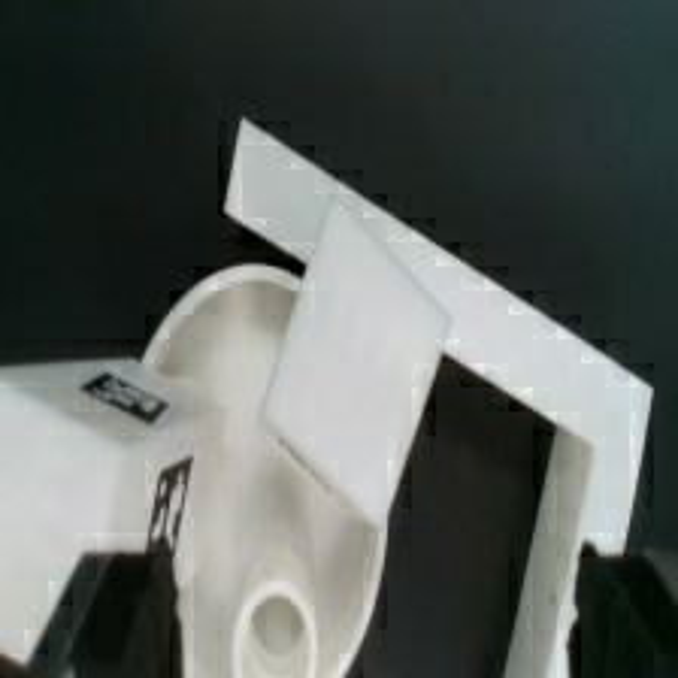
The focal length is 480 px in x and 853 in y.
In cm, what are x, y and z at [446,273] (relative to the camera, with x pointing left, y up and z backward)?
(-3.9, 1.3, -18.2)

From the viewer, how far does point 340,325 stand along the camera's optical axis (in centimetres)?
11.7

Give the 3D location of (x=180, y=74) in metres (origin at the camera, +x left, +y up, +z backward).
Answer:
(0.069, 0.062, -0.202)

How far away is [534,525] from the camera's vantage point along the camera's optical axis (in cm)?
21.9

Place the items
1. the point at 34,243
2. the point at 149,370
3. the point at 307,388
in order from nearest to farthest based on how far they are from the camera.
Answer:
the point at 307,388
the point at 149,370
the point at 34,243

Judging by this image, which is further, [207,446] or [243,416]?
[243,416]

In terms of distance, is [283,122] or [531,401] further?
[283,122]

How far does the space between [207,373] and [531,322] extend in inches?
5.11

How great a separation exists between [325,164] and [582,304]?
0.122 meters

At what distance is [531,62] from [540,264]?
0.051m

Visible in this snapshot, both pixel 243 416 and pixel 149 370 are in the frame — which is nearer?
pixel 149 370

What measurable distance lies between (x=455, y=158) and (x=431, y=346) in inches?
4.27

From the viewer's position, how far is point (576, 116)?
0.707ft

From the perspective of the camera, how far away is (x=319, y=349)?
0.117 m

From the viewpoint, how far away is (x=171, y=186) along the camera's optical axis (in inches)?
8.01

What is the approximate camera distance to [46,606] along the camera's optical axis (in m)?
0.113

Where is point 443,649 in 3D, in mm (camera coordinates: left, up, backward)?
(-45, -81, -218)

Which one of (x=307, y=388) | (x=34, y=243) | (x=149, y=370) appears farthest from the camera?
(x=34, y=243)

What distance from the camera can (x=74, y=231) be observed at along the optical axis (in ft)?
0.659

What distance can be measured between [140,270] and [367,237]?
0.127 meters

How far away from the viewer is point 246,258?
0.207 meters

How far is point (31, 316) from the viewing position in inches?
7.89

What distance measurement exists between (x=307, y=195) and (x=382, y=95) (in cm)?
5.3
